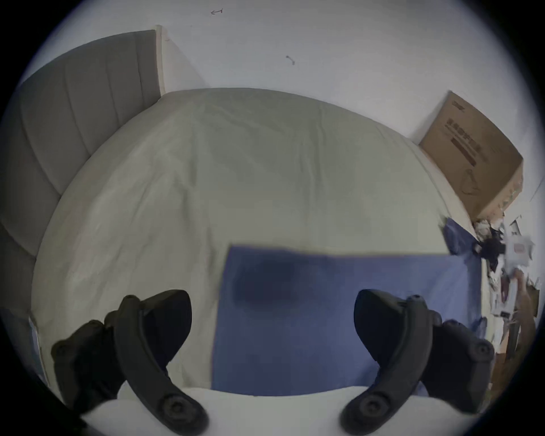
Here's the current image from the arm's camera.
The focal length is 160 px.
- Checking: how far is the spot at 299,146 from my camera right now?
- 297 millimeters
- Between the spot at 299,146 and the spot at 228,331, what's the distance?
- 317 millimeters
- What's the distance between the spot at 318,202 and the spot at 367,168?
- 189 millimeters
